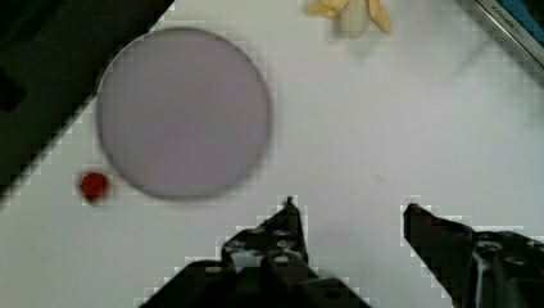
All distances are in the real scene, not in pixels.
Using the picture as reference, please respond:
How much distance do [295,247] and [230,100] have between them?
1.236 ft

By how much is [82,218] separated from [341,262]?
1.047ft

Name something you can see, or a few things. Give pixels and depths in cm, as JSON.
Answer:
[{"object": "lilac plate", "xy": [185, 112], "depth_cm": 47.6}]

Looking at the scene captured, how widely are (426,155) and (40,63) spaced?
4.132 ft

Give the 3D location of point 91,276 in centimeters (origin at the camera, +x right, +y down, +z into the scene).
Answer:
(-22.3, 15.0, 47.7)

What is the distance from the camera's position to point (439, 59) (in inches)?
19.94

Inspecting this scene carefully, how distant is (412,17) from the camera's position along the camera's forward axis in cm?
50.4

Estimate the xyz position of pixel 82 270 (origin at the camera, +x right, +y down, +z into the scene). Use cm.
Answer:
(-23.3, 14.2, 47.6)

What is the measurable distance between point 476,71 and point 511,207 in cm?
17.9

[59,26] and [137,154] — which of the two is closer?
[137,154]

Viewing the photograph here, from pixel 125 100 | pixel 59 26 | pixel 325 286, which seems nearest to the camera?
pixel 325 286

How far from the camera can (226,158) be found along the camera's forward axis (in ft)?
1.586

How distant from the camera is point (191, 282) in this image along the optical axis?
0.320ft

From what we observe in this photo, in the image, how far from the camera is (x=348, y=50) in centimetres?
49.7

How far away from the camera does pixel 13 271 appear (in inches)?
18.54

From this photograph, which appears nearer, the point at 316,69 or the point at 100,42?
the point at 316,69

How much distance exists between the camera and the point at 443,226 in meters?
0.148

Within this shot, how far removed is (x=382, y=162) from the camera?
50.1 centimetres
